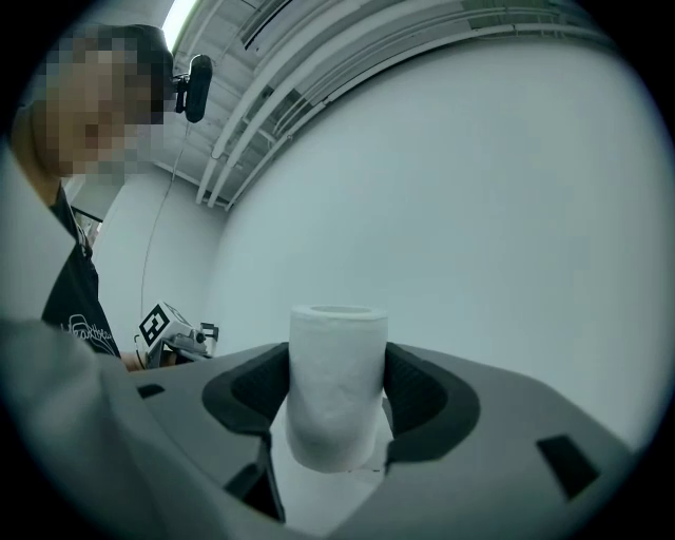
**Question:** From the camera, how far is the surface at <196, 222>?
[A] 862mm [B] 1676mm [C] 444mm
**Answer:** B

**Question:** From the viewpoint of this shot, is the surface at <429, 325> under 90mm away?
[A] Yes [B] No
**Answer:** B

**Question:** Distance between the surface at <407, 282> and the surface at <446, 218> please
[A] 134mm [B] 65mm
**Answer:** A

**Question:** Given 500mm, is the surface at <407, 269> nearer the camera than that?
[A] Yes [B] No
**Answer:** A

